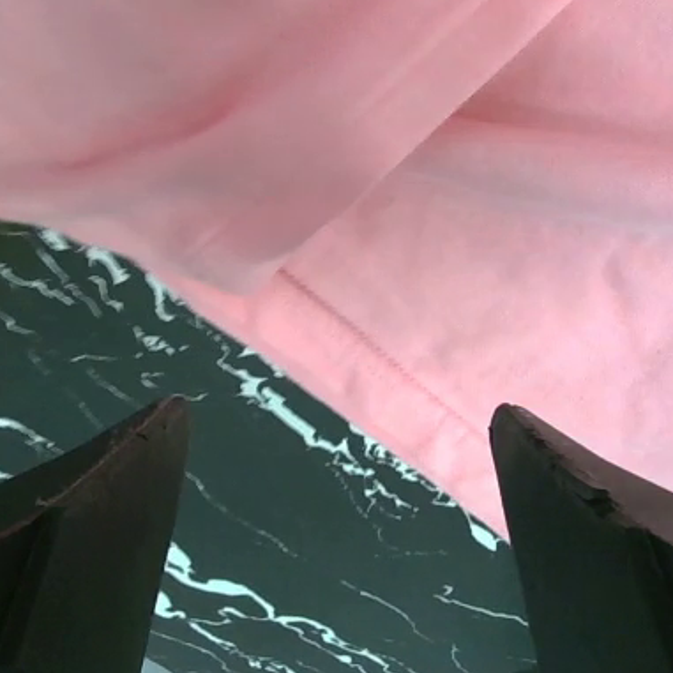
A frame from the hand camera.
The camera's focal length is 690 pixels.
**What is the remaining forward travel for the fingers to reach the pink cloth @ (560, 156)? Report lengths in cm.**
4.9 centimeters

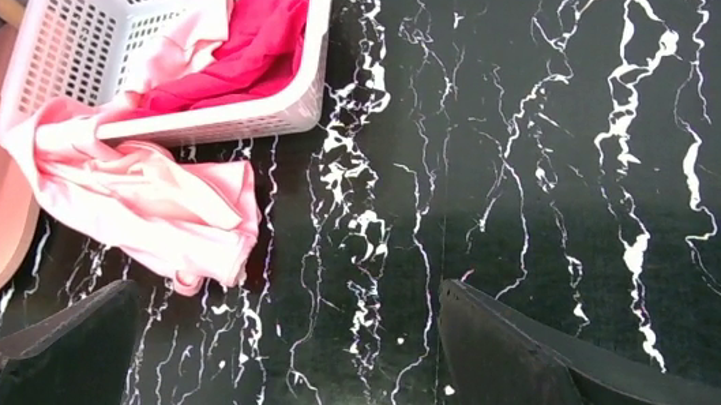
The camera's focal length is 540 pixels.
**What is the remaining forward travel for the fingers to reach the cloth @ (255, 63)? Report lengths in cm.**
30.8 centimeters

